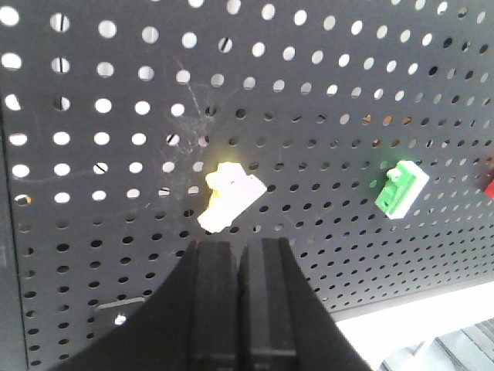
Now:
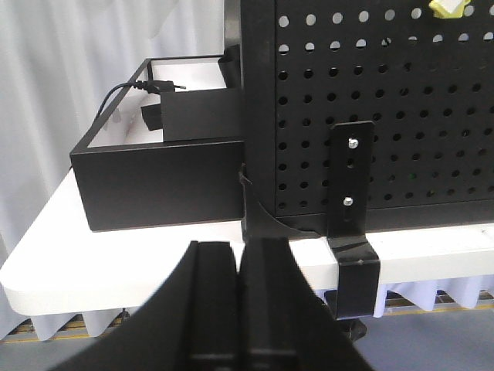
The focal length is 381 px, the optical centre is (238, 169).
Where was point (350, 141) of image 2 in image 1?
[117, 318]
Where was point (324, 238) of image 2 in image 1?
out of view
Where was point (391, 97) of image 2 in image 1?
[163, 277]
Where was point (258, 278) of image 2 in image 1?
on the gripper
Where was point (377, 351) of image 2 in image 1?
hidden
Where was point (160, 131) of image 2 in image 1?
out of view
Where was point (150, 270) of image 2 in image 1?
out of view
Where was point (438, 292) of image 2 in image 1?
hidden
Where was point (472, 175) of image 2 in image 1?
hidden
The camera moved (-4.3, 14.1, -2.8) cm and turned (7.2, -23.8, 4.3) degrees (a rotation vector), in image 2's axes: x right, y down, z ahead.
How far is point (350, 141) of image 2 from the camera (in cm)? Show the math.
Match in image 1: (117, 318)
Lens distortion: small
With the camera's turn undone = (117, 318) rotated by (-7.2, 23.8, -4.3) degrees = (291, 373)
Shift in y = 373 - 141 = 232 px
Pixels from centre = 373 - 169 = 204 px
Depth = (focal length * move down - pixels from centre * move ahead) / shift = (381 * 14.1 - 204 * (-2.8)) / 232 = (5372.1 - (-571.2)) / 232 = 5943.3 / 232 = 25.6 cm
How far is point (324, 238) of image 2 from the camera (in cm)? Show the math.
Match in image 1: out of view, so can't triangulate
Depth ≈ 29.4 cm
